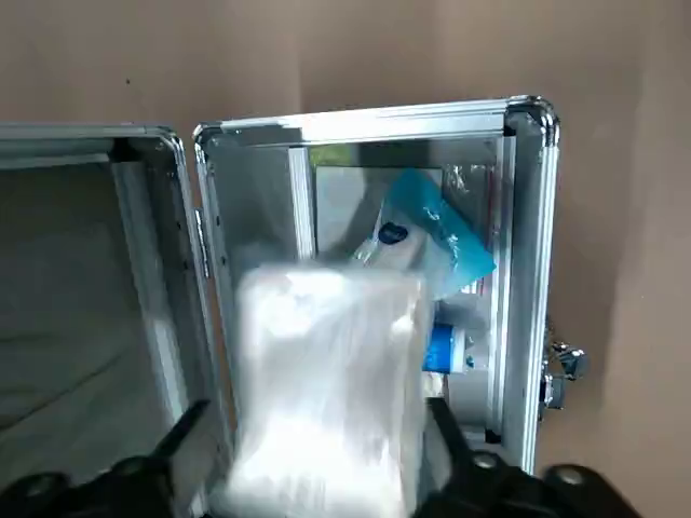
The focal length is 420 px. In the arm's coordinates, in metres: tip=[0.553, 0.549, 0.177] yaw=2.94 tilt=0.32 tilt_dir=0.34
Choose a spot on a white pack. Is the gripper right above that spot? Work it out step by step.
White pack: at (329, 378)
Where the gripper would land: (335, 386)
Error right in the image ≈ -0.003 m
Error up in the image ≈ 0.003 m
Image right, in the arm's axes = (cos(yaw), sin(yaw)) = (cos(2.94), sin(2.94)) = (-0.980, 0.200)
Image up, in the arm's axes = (-sin(yaw), cos(yaw)) = (-0.200, -0.980)
Move = error right * image right + error up * image up = -0.003 * (-0.980, 0.200) + 0.003 * (-0.200, -0.980) = (0.002, -0.004) m
Target = tip + move = (0.553, 0.549) + (0.002, -0.004) = (0.555, 0.545) m
Distance to move = sqrt(0.002^2 + (-0.004)^2) = 0.004 m
Lined up (within 0.02 m)? 0.004 < 0.02, so yes
